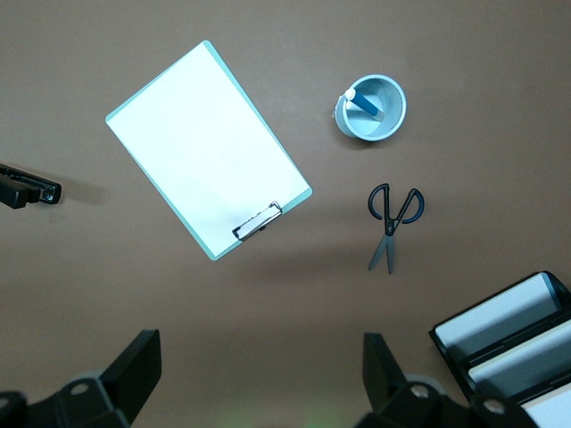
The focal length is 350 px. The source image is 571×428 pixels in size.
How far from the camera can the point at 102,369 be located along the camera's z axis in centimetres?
67.3

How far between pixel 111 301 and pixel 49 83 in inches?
15.67

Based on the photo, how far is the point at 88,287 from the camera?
2.106 feet

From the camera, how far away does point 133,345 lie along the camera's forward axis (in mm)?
133

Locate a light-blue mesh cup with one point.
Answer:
(385,125)

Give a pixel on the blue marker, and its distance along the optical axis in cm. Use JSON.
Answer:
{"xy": [365, 106], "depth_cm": 50.6}

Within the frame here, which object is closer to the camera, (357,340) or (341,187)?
(341,187)

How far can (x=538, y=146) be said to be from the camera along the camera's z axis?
0.59 metres

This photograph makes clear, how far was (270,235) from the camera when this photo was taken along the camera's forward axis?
0.62m

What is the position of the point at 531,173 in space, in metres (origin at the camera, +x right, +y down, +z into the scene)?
(0.425, -0.074, 0.597)

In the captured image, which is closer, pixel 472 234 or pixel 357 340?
pixel 472 234

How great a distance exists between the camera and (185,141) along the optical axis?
589mm

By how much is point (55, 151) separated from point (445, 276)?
0.73 metres

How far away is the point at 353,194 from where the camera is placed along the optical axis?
60.6 centimetres

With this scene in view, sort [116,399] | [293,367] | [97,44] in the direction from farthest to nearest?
[293,367] → [97,44] → [116,399]

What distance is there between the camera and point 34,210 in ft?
2.02

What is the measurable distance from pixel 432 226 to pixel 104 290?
0.61 m

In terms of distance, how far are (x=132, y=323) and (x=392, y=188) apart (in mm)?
544

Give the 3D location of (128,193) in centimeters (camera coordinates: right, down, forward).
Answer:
(-28.3, -4.0, 60.9)
